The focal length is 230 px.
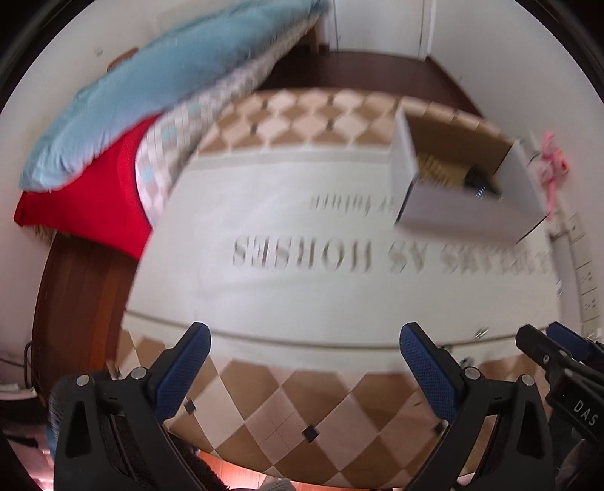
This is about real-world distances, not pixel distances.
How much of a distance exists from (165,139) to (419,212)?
415 mm

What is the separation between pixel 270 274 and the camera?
224 millimetres

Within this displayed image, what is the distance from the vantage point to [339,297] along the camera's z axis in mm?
207

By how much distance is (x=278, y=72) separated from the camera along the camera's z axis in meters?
1.324

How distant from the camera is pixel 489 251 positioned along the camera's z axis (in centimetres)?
20.4

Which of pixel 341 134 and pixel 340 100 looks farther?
pixel 340 100

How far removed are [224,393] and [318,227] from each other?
0.625 ft

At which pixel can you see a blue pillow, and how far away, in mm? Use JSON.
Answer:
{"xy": [151, 91], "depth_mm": 284}

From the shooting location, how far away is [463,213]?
0.184m

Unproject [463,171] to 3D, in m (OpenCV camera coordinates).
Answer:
(0.220, -0.117, 0.249)

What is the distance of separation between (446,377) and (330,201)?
0.215 m

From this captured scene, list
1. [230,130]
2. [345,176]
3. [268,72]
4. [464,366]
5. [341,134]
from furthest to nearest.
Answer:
[268,72] > [230,130] > [341,134] > [345,176] > [464,366]

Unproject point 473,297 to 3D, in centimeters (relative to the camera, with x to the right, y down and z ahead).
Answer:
(17.3, 4.2, 18.8)

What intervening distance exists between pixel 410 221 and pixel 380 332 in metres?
0.116

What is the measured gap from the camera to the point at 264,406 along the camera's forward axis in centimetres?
17.3

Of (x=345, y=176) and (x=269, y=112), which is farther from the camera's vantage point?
(x=269, y=112)

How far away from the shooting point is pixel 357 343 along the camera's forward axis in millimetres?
189

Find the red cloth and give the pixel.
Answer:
[94, 196]

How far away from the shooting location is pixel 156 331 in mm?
210

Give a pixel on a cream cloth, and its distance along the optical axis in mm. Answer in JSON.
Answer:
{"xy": [287, 212], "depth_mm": 251}
